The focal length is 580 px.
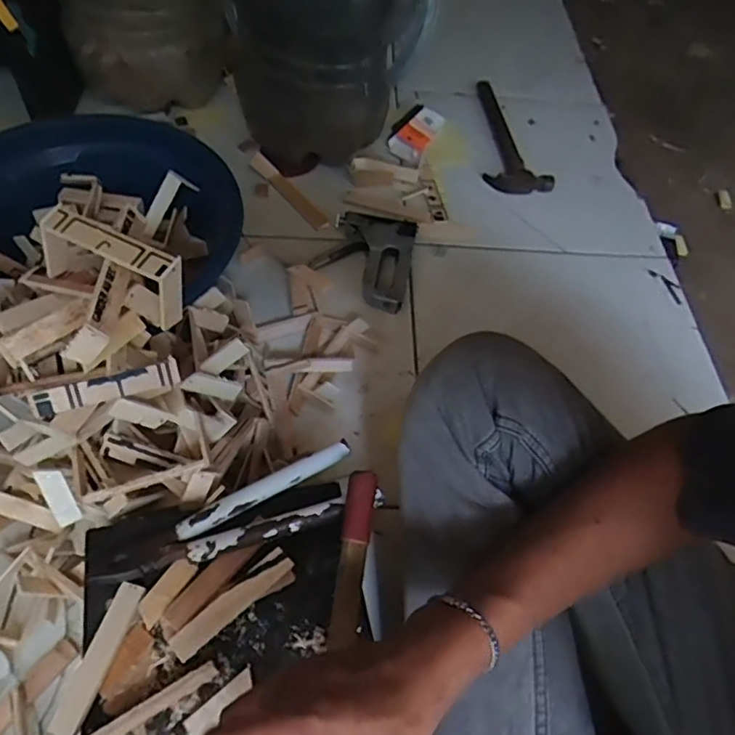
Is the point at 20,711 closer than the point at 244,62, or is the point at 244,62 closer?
the point at 20,711

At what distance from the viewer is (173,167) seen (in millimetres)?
697

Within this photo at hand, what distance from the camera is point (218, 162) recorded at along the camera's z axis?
677 millimetres

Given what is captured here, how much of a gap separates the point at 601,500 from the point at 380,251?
488 mm

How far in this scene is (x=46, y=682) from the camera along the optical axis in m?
0.501

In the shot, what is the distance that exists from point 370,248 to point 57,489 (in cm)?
48.6

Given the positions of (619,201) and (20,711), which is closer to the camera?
(20,711)

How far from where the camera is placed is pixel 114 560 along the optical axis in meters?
0.426

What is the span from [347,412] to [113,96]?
62.7 cm

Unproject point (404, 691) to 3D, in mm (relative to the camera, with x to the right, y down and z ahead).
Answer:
(19, 166, 295)

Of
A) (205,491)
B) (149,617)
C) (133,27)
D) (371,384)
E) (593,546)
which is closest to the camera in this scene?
(593,546)

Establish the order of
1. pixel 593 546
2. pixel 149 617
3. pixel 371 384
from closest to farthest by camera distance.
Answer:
pixel 593 546
pixel 149 617
pixel 371 384

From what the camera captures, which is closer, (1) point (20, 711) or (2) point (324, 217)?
(1) point (20, 711)

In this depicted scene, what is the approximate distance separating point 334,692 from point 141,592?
20.4 centimetres

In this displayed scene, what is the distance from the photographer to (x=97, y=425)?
1.600 feet

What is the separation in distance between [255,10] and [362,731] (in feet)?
2.524

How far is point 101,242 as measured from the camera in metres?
0.382

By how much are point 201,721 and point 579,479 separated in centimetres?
30.8

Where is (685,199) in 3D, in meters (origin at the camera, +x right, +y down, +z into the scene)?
(0.627, -0.332, 1.137)

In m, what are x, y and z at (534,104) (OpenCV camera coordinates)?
(0.281, -0.444, 0.971)

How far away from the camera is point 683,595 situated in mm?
423

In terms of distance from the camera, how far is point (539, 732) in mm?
385

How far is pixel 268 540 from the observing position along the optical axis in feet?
1.452
